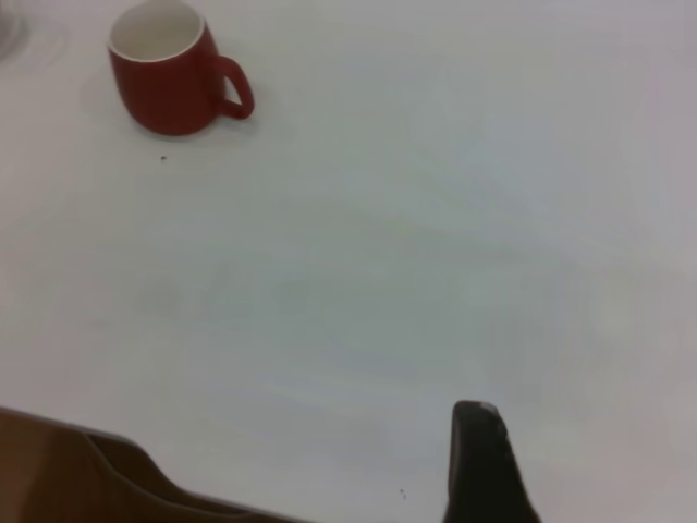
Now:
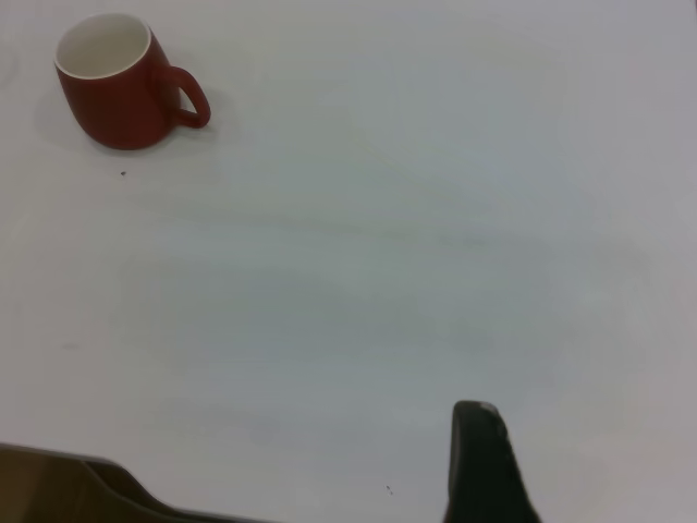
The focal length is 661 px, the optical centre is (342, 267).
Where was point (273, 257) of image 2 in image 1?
[304, 253]
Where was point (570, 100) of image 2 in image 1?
[616, 122]
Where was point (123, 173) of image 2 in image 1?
[163, 158]
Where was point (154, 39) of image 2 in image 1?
[206, 28]
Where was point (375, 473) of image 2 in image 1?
[386, 478]
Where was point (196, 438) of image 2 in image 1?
[212, 425]
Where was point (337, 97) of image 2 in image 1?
[380, 100]
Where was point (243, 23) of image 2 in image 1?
[294, 19]
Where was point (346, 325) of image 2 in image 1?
[370, 327]
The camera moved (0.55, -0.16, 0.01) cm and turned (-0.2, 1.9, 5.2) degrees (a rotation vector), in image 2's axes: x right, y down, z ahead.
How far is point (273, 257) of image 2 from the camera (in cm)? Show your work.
Match in image 1: (304, 253)
Lens distortion: small
Corrected for the turn = (304, 253) rotated by (0.2, -1.9, -5.2) degrees = (281, 255)
Shift in x = 281 - 273 = 8 px, too small to triangulate
Estimated depth ≈ 54.6 cm
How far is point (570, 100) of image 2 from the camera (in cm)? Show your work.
Match in image 1: (616, 122)
Lens distortion: small
Corrected for the turn = (616, 122) rotated by (0.2, -1.9, -5.2) degrees = (577, 98)
Shift in x = 577 - 570 = 7 px, too small to triangulate
Estimated depth ≈ 61.7 cm
